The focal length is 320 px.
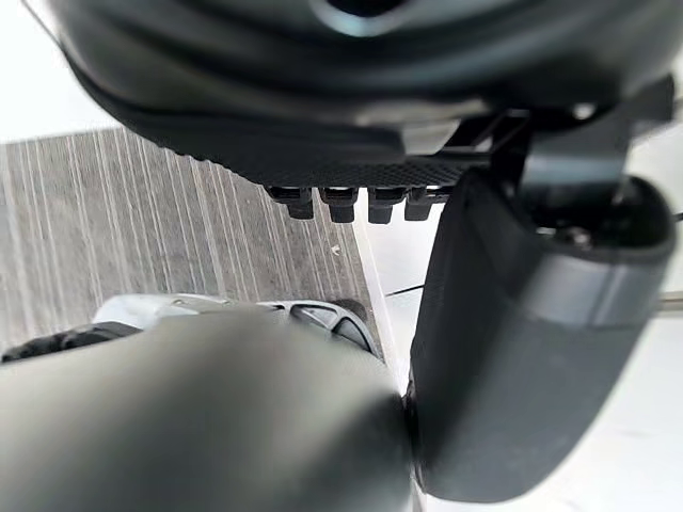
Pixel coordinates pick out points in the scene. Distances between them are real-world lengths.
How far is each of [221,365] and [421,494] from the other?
0.174 feet

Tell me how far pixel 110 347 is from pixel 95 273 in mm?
629

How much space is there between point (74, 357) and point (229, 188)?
609 mm

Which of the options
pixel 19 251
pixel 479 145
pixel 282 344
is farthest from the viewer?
pixel 19 251

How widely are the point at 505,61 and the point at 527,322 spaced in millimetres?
34

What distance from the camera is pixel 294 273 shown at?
0.626m

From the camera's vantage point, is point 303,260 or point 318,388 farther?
point 303,260

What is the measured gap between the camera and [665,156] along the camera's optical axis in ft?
0.490

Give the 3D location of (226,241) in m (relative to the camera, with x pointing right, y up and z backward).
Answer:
(-0.245, 0.060, -0.610)

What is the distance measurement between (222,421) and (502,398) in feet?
0.164

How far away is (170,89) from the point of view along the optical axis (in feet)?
0.159

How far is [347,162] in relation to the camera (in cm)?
6.6

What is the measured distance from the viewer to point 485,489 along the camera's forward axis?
0.063 metres

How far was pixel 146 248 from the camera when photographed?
58.4 centimetres

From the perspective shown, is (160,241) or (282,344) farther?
(160,241)

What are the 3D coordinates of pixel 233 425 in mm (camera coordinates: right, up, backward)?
(-23, -29, -60)

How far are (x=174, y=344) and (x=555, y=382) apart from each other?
0.081m

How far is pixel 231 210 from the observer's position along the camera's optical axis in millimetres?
619

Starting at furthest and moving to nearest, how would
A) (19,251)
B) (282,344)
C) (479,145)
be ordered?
1. (19,251)
2. (282,344)
3. (479,145)

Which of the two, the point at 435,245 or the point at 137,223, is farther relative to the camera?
the point at 137,223

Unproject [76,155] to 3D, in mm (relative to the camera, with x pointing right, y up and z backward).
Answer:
(-511, 216, -581)

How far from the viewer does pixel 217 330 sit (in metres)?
0.086

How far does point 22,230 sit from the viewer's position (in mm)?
549
